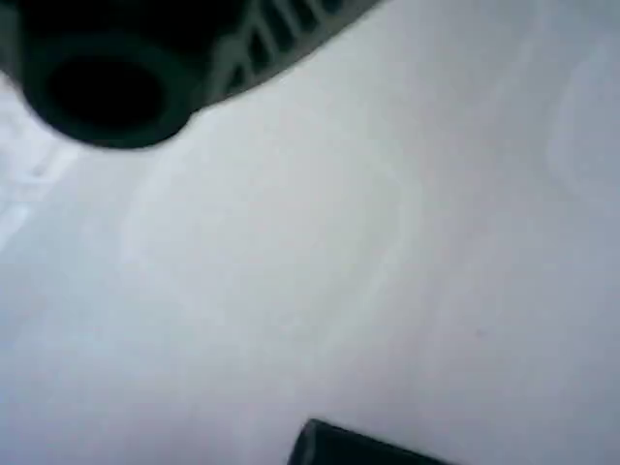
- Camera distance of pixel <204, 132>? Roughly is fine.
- ~20 centimeters
